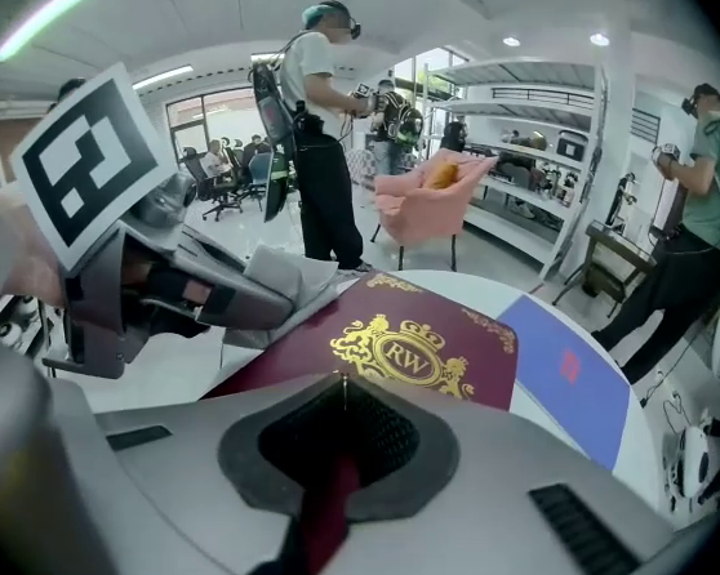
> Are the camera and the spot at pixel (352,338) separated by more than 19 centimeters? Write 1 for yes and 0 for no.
0
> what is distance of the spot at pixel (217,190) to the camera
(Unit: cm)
About 239.3 centimeters.
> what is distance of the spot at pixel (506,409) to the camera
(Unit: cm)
About 9.8 centimeters.
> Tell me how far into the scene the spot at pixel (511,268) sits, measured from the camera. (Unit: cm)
About 151.9 centimeters.
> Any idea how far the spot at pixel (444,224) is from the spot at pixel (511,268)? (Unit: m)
About 0.876 meters.
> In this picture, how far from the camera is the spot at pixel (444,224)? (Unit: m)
About 1.230 meters.
